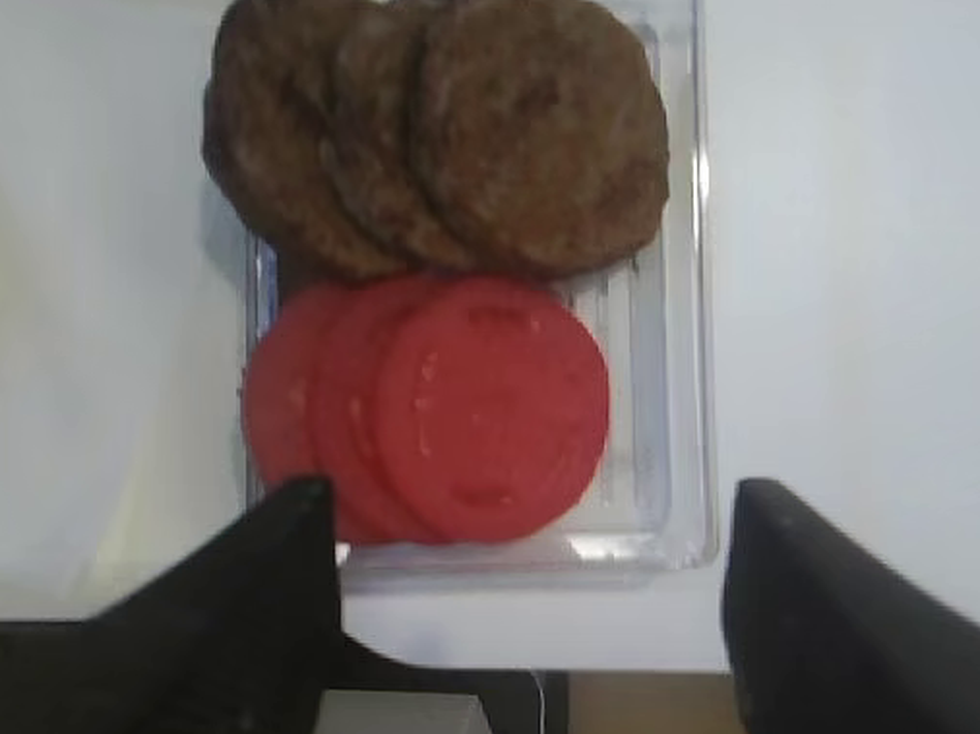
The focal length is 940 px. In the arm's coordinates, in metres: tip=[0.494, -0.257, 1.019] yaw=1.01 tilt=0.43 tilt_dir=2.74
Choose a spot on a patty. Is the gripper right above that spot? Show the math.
Patty: pixel (541, 130)
Spot straight below the gripper: (568, 458)
Error right in the picture ≈ -0.009 m
Error up in the picture ≈ 0.099 m
Picture right, in the arm's axes = (cos(yaw), sin(yaw)) = (cos(1.01), sin(1.01)) = (0.532, 0.847)
Picture up, in the arm's axes = (-sin(yaw), cos(yaw)) = (-0.847, 0.532)
Move = error right * picture right + error up * picture up = -0.009 * (0.532, 0.847) + 0.099 * (-0.847, 0.532) = (-0.089, 0.045) m
Goal = tip + move = (0.494, -0.257) + (-0.089, 0.045) = (0.405, -0.212) m
Distance to move = sqrt((-0.089)^2 + 0.045^2) = 0.100 m
Lined up (within 0.02 m)? 0.100 >= 0.02, so no
